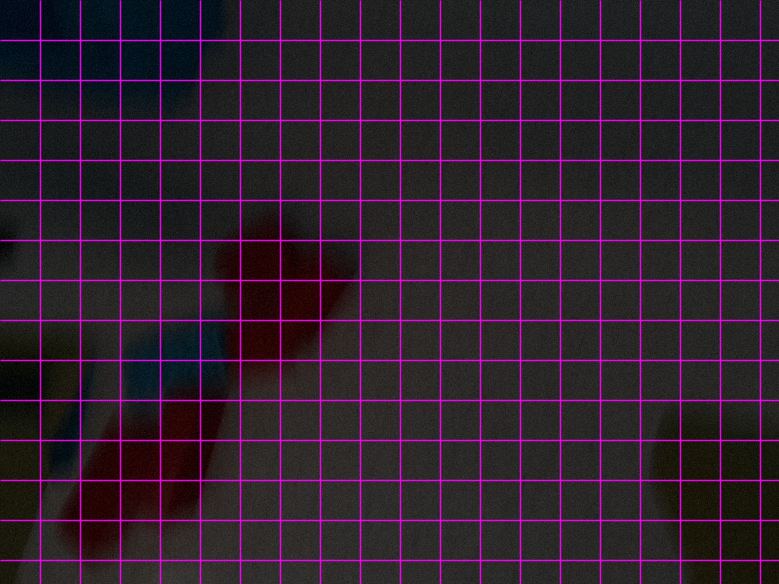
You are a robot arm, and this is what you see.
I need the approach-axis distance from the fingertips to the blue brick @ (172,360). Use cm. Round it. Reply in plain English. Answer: Around 20 centimetres forward.
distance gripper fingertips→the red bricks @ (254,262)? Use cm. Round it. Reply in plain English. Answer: The gap is 24 centimetres.
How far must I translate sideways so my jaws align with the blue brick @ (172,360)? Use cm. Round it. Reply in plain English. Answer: Approximately 10 centimetres left.
